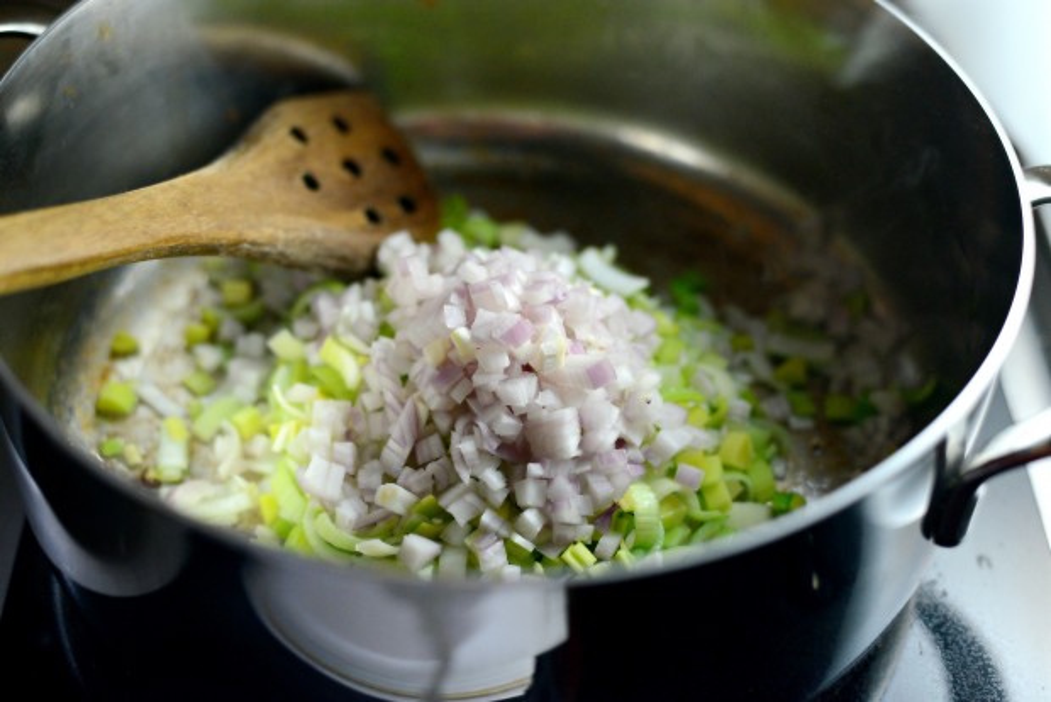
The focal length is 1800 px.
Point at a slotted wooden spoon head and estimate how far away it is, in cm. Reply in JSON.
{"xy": [334, 168], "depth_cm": 48.9}
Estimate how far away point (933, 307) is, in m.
0.460
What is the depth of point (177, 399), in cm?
46.8
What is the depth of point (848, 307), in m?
0.489
